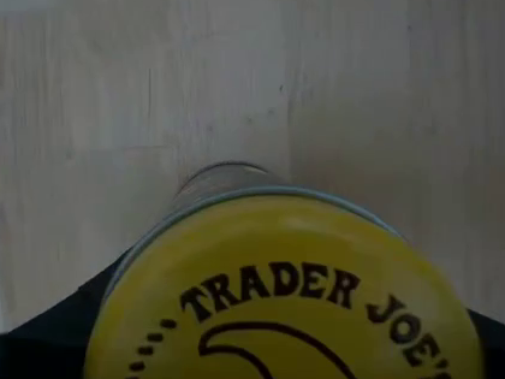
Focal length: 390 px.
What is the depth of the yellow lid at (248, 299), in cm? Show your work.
Physical span ≈ 4.6 cm
Edges: (105, 300), (457, 299)
Span in the image = √((457 − 105)² + (300 − 299)²) = 352 px
Depth = focal length × physical span / span in the image = 390 × 4.6 / 352 = 5.1 cm
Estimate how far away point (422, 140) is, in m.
0.137
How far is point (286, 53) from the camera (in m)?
0.141
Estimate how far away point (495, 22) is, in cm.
12.9
